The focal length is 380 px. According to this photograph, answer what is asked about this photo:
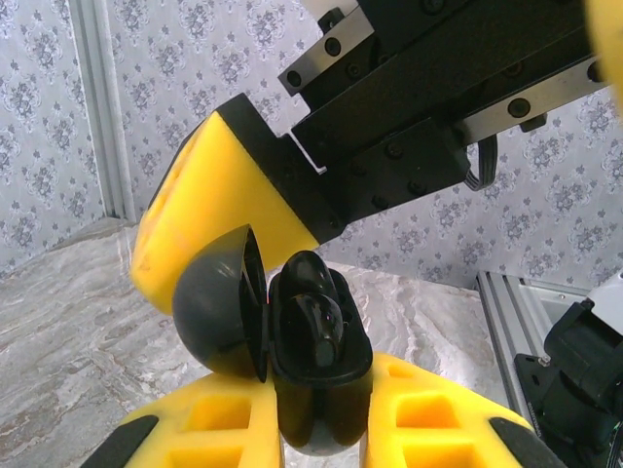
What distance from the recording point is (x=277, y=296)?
8.9cm

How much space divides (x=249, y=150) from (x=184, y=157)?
0.83 inches

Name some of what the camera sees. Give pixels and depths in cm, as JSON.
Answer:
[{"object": "black charging case", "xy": [318, 383], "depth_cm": 6.7}]

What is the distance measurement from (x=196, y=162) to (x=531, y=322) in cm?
61.3

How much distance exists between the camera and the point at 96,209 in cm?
75.5

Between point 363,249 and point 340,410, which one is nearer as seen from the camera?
point 340,410

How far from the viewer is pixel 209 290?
0.069 meters

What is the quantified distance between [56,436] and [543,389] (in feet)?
1.726

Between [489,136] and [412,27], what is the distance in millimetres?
52

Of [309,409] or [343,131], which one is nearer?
[309,409]

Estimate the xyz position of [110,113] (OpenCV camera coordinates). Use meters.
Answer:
(-0.383, -0.225, 0.705)

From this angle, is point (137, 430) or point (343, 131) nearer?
point (137, 430)

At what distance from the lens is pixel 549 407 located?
40.8 cm

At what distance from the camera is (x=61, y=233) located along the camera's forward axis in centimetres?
67.7

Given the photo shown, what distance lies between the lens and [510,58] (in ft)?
0.317

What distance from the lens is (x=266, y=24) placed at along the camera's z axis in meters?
0.597

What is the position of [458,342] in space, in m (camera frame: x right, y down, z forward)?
(0.198, 0.149, 0.526)

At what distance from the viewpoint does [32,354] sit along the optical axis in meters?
0.436
